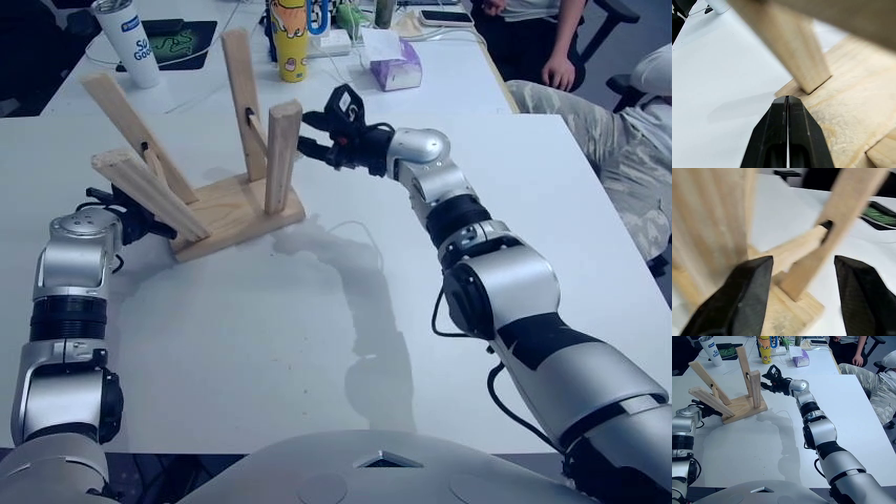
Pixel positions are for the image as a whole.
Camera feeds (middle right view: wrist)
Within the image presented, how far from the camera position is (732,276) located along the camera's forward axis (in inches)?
2.91

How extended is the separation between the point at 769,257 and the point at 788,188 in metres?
0.682

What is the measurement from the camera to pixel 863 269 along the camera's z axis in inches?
2.74

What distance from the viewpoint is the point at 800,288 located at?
0.246m

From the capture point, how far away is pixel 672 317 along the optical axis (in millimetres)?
216

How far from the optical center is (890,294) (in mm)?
60

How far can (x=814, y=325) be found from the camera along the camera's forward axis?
0.797 ft

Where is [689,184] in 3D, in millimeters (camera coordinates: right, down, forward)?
(-36, -26, 69)

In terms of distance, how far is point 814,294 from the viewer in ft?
0.949

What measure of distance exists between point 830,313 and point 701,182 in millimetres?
255

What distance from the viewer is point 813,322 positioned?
0.806ft

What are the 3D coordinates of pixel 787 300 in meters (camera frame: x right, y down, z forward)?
(0.006, 0.075, 0.261)

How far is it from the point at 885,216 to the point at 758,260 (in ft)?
2.610

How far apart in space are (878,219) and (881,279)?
0.714 meters

